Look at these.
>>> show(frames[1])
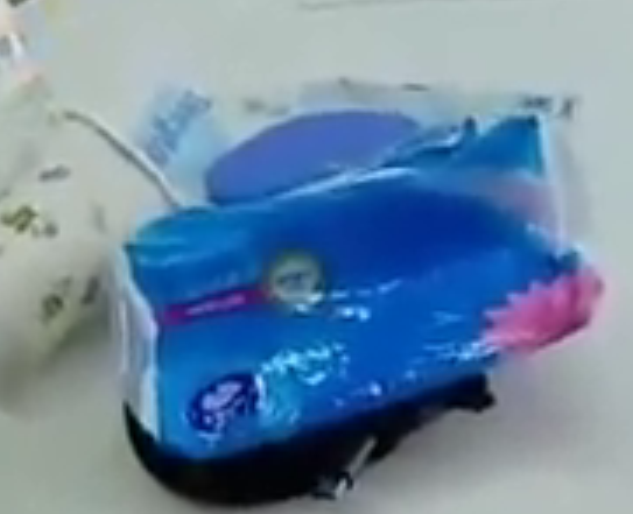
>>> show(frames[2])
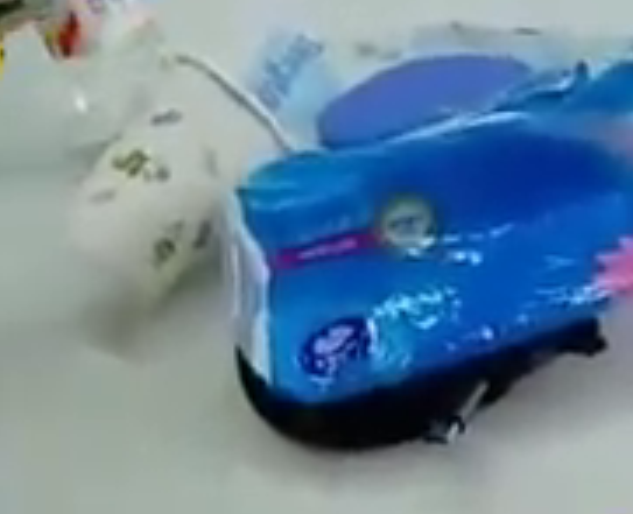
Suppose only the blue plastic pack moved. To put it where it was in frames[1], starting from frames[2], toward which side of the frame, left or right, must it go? left
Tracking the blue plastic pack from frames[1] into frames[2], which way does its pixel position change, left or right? right
